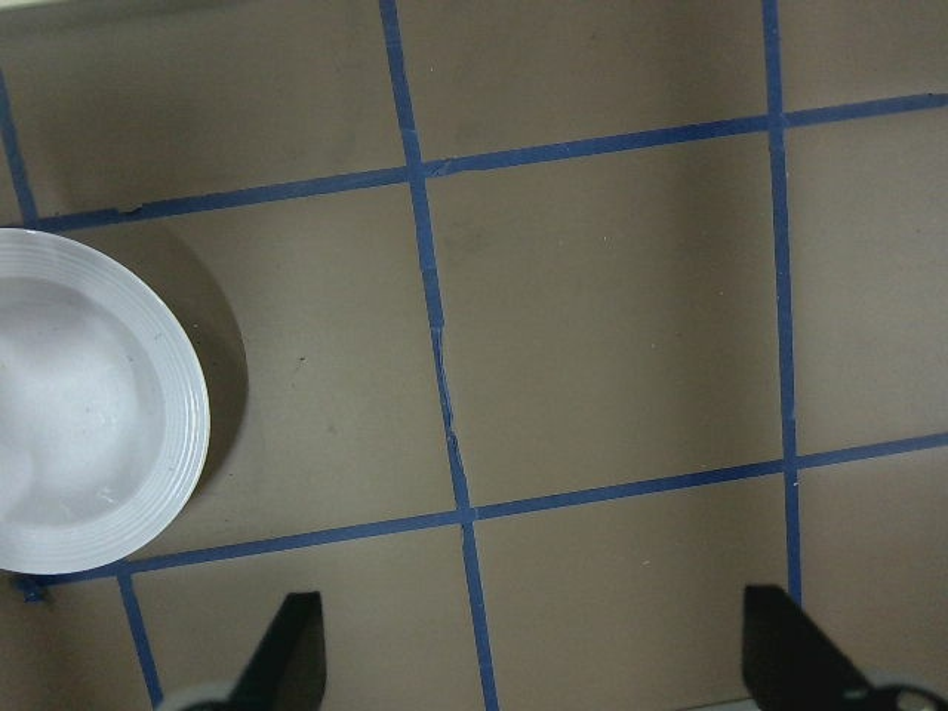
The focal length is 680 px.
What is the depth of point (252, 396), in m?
0.465
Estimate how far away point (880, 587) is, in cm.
52.8
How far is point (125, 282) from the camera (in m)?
0.411
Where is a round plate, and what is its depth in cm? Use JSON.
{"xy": [104, 391], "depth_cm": 44.9}
